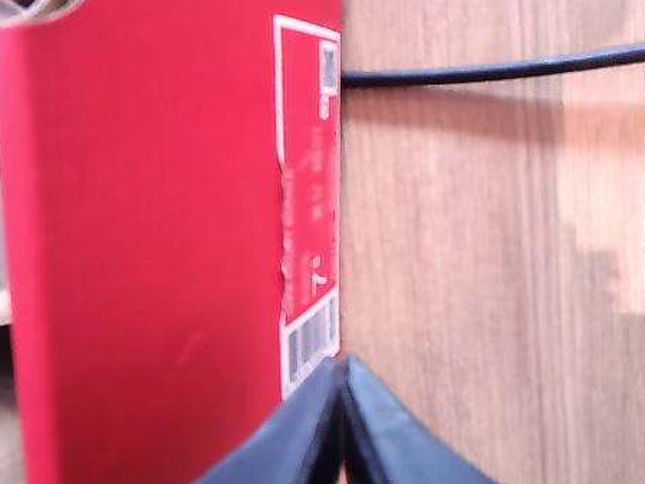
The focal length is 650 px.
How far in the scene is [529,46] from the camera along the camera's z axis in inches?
6.35

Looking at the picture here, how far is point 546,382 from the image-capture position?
0.568 feet

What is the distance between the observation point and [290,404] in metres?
0.109

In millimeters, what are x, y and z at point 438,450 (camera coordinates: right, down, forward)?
(16, 29, 92)

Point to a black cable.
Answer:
(497,71)

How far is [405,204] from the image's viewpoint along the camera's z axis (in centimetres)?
18.0

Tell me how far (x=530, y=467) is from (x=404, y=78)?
4.37 inches

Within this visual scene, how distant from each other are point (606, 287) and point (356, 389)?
84 mm

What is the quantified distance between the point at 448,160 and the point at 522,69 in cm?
3.0

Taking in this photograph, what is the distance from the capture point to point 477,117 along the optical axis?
16.9 cm

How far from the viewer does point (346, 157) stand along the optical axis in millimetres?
184

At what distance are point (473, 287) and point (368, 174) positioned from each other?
43 millimetres

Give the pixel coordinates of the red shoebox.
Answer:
[151,239]

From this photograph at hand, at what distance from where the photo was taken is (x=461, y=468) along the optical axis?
8.7 centimetres

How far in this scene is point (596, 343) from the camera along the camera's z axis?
0.547ft

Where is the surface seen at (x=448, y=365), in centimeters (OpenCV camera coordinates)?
(3.5, 3.5, 18.3)
